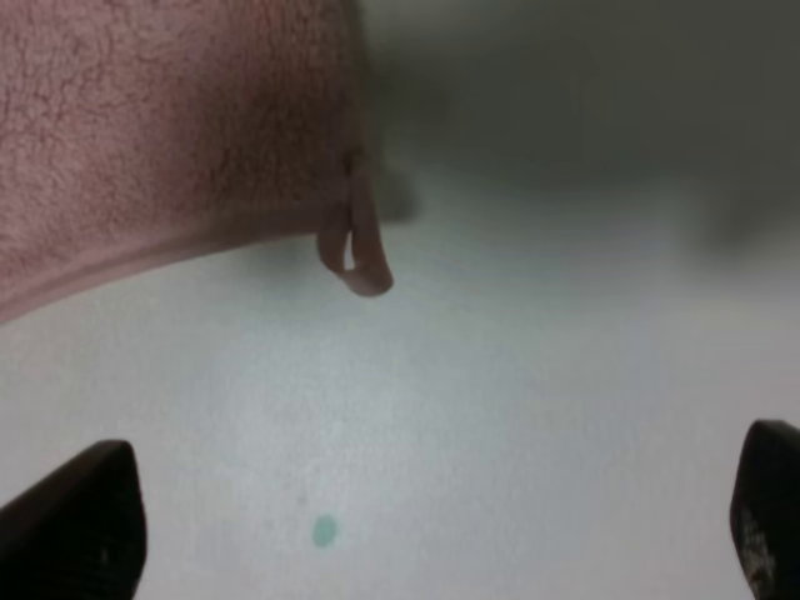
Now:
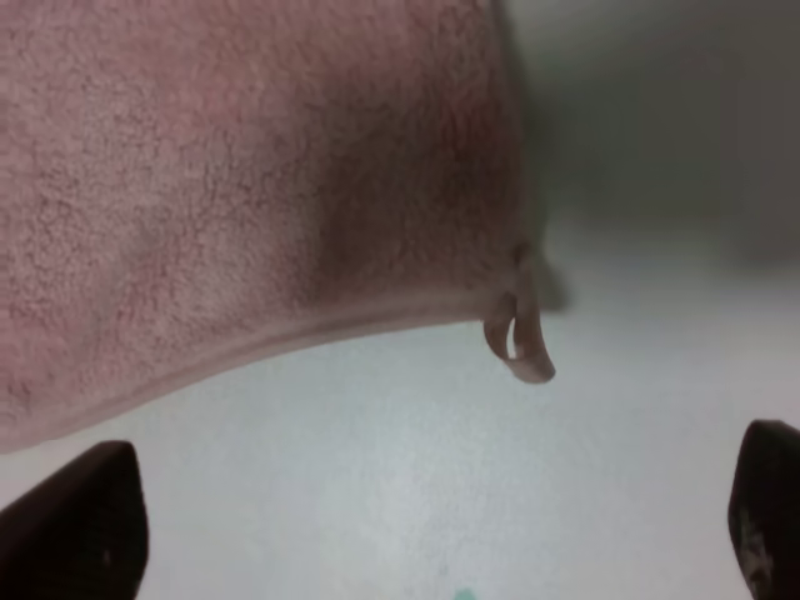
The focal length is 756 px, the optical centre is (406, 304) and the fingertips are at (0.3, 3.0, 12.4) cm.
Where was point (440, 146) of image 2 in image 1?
[255, 42]
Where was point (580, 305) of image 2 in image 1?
[424, 213]
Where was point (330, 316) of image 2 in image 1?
[152, 239]
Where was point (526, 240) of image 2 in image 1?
[359, 145]
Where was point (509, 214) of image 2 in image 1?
[335, 115]
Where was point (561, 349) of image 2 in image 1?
[404, 258]
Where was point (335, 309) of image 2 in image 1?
[156, 230]
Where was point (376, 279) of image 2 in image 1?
[199, 194]
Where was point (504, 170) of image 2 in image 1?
[325, 66]
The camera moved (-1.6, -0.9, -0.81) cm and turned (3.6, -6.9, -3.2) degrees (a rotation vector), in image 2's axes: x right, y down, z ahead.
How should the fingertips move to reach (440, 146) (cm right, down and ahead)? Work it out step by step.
In image 1: (255, 42)
Lens distortion: small
Corrected for the turn = (255, 42) rotated by (-3.6, 6.9, 3.2) degrees = (363, 92)
Disparity in x = 363 − 440 = -77 px
Pixels from centre = 363 − 406 = -43 px
Depth = (focal length × move right − pixels from centre × move ahead) ÷ disparity = (756 × (-1.6) − (-43) × (-0.81)) ÷ (-77) = (-1209.6 − 34.83) ÷ (-77) = -1244.43 ÷ (-77) = 16.2 cm
Right of the camera = (x − centre x) × depth ÷ focal length = (440 − 406) × 16.2 ÷ 756 = 0.7 cm
Down from the camera = (y − centre y) × depth ÷ focal length = (146 − 304) × 16.2 ÷ 756 = -3.4 cm
Offset = (right, down, depth) − fingertips = (0.7, -3.4, 16.2) − (0.3, 3.0, 12.4) = (0.4, -6.4, 3.8) cm
Would the fingertips close on that exact spot? no
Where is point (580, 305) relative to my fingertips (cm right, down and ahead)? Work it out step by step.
In image 1: (424, 213)
Lens distortion: small
Corrected for the turn = (424, 213) rotated by (-3.6, 6.9, 3.2) degrees = (519, 264)
Disparity in x = 519 − 580 = -61 px
Pixels from centre = 519 − 406 = 113 px
Depth = (focal length × move right − pixels from centre × move ahead) ÷ disparity = (756 × (-1.6) − 113 × (-0.81)) ÷ (-61) = (-1209.6 − (-91.53)) ÷ (-61) = -1118.07 ÷ (-61) = 18.3 cm
Right of the camera = (x − centre x) × depth ÷ focal length = (580 − 406) × 18.3 ÷ 756 = 4.2 cm
Down from the camera = (y − centre y) × depth ÷ focal length = (305 − 304) × 18.3 ÷ 756 = 0.0 cm
Offset = (right, down, depth) − fingertips = (4.2, 0.0, 18.3) − (0.3, 3.0, 12.4) = (3.9, -3.0, 5.9) cm
Would the fingertips close on that exact spot? no
